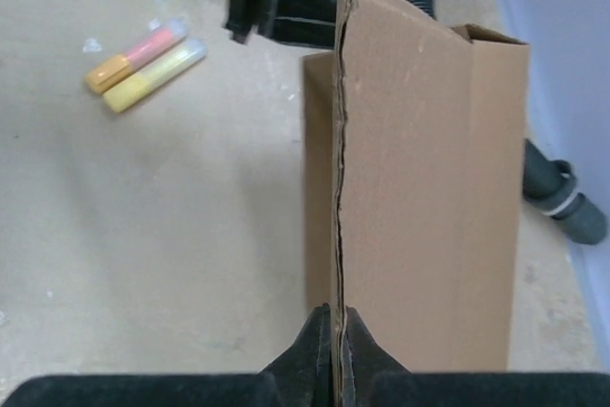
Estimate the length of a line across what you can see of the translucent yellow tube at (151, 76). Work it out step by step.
True span ≈ 12.3 cm
Edge pixels: (109, 105), (202, 43)
Span in the image = √((202 - 109)² + (105 - 43)²) = 112 px
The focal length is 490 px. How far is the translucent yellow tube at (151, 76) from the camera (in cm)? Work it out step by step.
Distance from the camera = focal length · true span / span in the image = 490 · 12.3 / 112 = 53.8 cm
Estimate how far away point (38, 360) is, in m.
0.45
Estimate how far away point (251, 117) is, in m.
0.55
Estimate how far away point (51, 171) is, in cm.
47.4
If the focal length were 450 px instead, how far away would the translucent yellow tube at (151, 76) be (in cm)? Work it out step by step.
Distance from the camera = focal length · true span / span in the image = 450 · 12.3 / 112 = 49.4 cm
